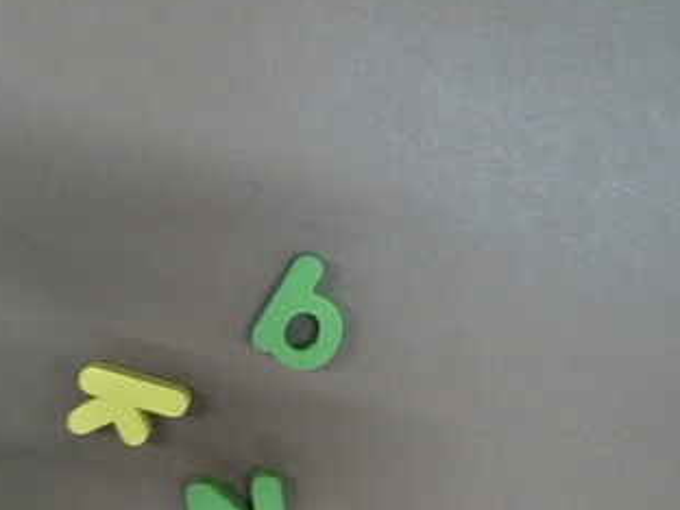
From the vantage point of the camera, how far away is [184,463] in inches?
10.40

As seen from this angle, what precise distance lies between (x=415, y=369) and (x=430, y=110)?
0.260ft

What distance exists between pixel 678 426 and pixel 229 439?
140 millimetres

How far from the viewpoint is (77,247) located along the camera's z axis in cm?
25.6

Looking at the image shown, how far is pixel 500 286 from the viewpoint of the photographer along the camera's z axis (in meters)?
0.26

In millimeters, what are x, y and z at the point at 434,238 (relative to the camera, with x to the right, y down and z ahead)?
(29, -5, 258)

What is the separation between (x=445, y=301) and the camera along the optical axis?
26.0 centimetres

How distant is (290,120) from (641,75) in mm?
105

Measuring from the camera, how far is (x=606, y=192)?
25.8cm

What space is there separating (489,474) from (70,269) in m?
0.14

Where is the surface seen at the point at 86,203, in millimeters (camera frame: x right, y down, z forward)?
(-78, -16, 255)

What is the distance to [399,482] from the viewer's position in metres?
0.27

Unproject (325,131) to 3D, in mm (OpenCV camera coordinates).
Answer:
(-4, -37, 254)

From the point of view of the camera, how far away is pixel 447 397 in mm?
263

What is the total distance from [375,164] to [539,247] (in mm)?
56

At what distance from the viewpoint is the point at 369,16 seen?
0.25 m

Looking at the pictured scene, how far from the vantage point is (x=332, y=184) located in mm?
256

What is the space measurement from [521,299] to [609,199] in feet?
0.13
